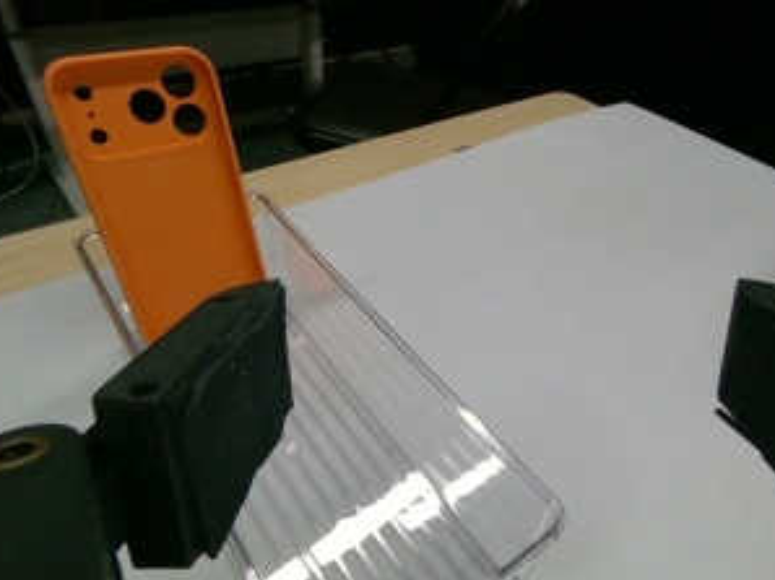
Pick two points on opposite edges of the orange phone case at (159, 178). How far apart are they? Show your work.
True span ≈ 7.5 cm
Opposite edges: (89, 206), (232, 151)
Apparent span = √((232 - 89)² + (206 - 151)²) = 153 px
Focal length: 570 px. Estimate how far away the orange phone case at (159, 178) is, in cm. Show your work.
Depth = focal length × true span / apparent span = 570 × 7.5 / 153 = 27.9 cm
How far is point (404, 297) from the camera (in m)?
0.387
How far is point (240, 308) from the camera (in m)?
0.090
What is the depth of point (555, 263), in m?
0.438
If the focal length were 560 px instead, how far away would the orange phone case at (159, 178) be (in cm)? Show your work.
Depth = focal length × true span / apparent span = 560 × 7.5 / 153 = 27.5 cm
